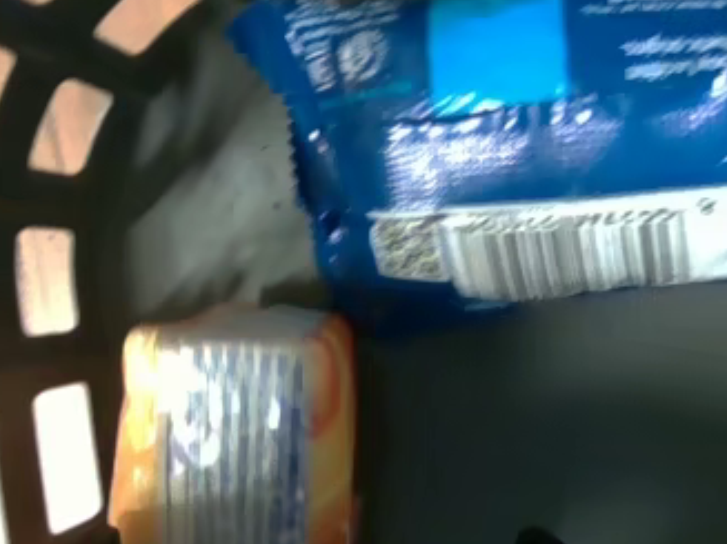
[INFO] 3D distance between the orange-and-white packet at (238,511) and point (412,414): 5 cm
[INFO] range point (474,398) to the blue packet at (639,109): 6 cm
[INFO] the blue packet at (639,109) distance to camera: 9 cm
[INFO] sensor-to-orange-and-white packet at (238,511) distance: 9 cm
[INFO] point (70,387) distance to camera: 13 cm
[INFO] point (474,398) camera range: 13 cm
